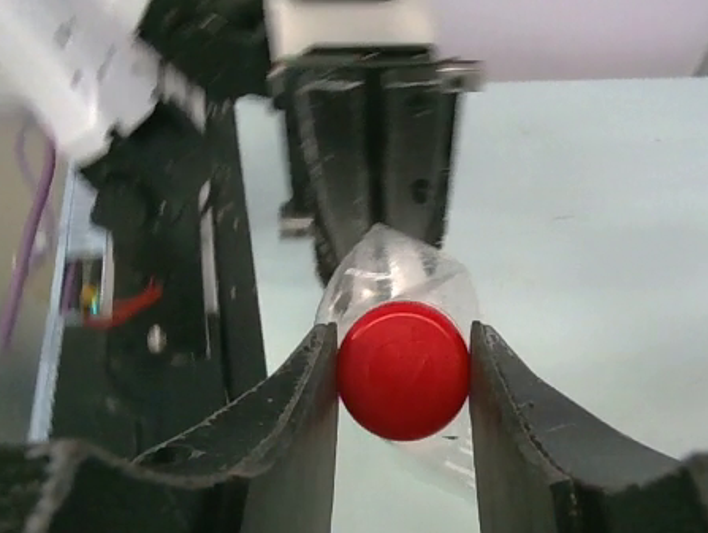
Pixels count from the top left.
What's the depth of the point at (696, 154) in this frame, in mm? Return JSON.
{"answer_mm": 695}
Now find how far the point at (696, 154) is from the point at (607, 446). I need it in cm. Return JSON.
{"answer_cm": 74.1}
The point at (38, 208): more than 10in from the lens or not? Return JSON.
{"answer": true}
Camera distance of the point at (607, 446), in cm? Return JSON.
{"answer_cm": 7.4}
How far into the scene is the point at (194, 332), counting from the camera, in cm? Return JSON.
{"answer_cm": 49.7}
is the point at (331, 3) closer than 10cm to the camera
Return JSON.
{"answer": false}
